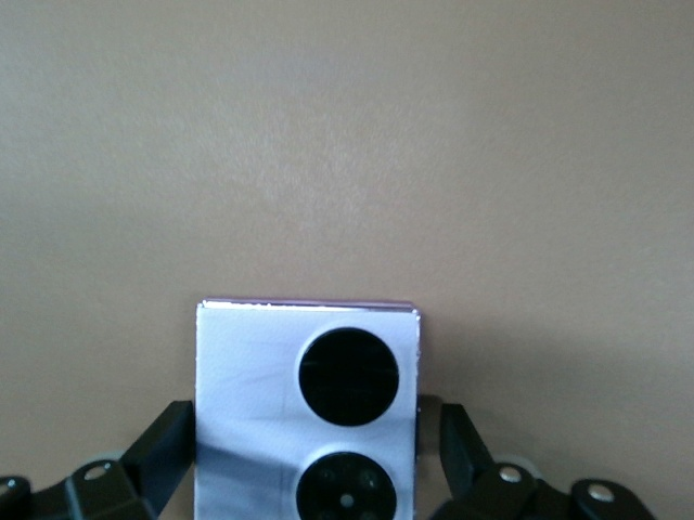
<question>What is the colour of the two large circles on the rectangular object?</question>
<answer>Black</answer>
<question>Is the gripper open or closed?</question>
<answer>The gripper is open, with its two fingers apart.</answer>
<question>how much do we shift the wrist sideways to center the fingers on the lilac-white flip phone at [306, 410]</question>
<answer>left: 4 mm</answer>
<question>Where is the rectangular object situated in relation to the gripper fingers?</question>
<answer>The rectangular object is between the two gripper fingers.</answer>
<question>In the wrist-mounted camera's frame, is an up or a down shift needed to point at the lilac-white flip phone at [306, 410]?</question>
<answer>up</answer>
